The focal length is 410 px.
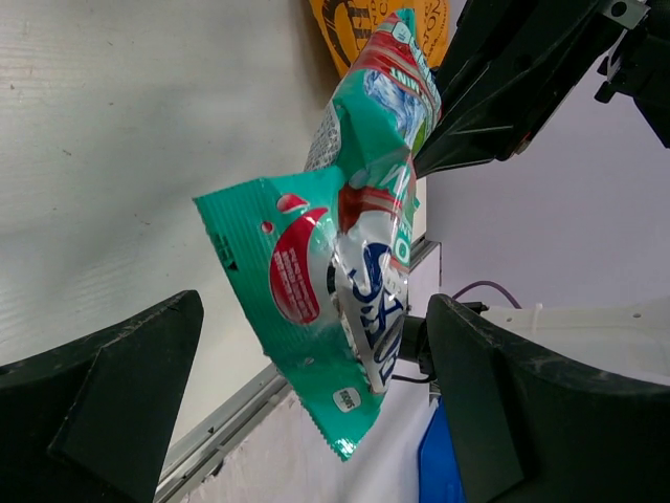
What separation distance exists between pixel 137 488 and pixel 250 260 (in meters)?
0.06

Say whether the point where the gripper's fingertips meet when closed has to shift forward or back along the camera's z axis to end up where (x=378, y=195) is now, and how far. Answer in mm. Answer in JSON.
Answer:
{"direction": "back", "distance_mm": 23}

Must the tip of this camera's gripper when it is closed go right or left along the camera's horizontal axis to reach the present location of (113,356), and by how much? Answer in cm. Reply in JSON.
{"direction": "left", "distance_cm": 4.2}

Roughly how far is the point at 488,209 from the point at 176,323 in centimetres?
69.6

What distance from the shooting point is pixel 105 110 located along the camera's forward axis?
0.22m

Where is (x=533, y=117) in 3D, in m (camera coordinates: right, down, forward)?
(0.114, -0.076, 0.226)

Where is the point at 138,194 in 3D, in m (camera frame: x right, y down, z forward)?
(-0.111, -0.036, 0.240)

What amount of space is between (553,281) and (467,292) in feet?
0.51

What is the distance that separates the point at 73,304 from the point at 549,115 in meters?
0.28

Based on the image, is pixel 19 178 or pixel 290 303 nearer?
pixel 290 303

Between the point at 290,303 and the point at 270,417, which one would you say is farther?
the point at 270,417

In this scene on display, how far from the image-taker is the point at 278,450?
1.289 feet

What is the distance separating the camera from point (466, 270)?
793mm

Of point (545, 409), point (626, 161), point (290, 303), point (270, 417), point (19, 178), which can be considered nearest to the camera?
point (545, 409)

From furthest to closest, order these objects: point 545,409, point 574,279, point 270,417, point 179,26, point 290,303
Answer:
point 574,279 → point 270,417 → point 179,26 → point 290,303 → point 545,409

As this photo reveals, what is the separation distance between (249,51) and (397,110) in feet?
0.68

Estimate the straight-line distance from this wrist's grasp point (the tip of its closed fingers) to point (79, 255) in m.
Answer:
0.14

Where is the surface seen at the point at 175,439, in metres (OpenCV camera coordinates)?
(-0.106, 0.128, 0.285)

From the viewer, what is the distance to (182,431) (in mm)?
290

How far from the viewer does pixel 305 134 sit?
1.246 ft

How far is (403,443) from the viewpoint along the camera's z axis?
771mm

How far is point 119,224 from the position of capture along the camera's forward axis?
23.2 centimetres

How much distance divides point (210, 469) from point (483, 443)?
0.28 metres

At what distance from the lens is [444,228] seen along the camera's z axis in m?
0.78

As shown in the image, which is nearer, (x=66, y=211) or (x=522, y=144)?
(x=66, y=211)

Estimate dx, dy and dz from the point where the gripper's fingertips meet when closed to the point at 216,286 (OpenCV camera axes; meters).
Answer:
(-0.077, 0.006, 0.154)

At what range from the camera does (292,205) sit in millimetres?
106
